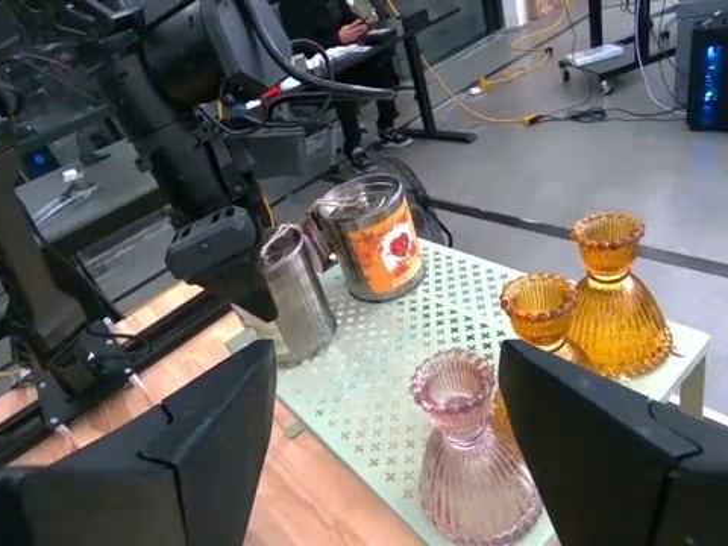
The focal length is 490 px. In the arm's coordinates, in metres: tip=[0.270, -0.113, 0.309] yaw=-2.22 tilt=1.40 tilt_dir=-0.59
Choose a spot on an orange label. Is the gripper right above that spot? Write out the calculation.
Orange label: pixel (372, 234)
Going straight down, the gripper lands: below the picture
Gap right in the picture ≈ -0.030 m
Gap up in the picture ≈ 0.280 m
Picture right, in the arm's axes = (cos(yaw), sin(yaw)) = (cos(-2.22), sin(-2.22)) = (-0.605, -0.797)
Picture up, in the arm's axes = (-sin(yaw), cos(yaw)) = (0.797, -0.605)
Move = gap right × picture right + gap up × picture up = -0.030 × (-0.605, -0.797) + 0.280 × (0.797, -0.605) = (0.241, -0.145) m
Goal = tip + move = (0.270, -0.113) + (0.241, -0.145) = (0.511, -0.258) m
Distance to move = √(0.241² + (-0.145)²) = 0.281 m
Lined up (within 0.02 m)? 0.281 ≥ 0.02, so no
